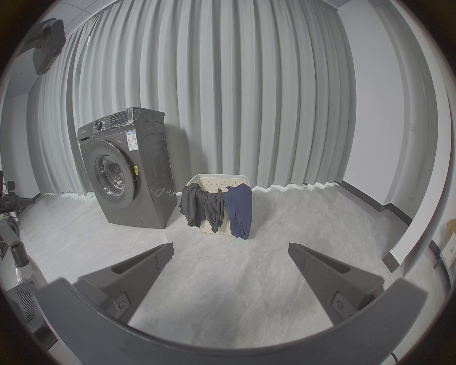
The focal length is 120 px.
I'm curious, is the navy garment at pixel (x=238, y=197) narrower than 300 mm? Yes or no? yes
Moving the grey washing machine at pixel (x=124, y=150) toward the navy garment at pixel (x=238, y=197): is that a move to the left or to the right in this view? right
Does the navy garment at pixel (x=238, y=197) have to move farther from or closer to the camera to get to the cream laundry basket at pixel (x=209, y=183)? farther
